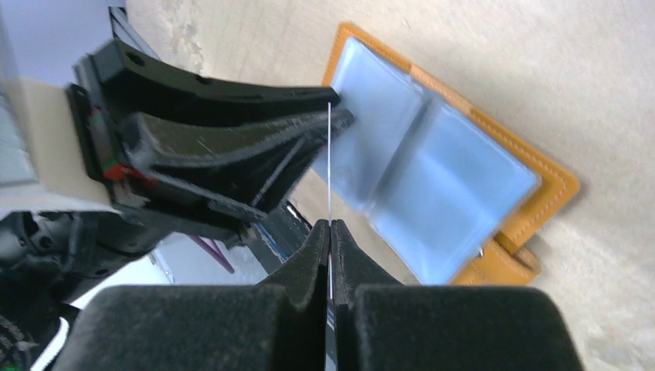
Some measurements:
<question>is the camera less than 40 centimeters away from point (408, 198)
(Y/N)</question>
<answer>Y</answer>
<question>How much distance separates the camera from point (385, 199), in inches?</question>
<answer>Around 8.4 inches</answer>
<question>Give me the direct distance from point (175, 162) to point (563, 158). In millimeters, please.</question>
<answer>Around 160 millimeters</answer>
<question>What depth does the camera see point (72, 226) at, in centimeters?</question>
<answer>Around 15.2 centimeters</answer>
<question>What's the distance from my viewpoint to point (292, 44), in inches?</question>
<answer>Around 9.8 inches</answer>
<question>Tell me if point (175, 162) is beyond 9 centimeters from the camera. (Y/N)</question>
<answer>Y</answer>
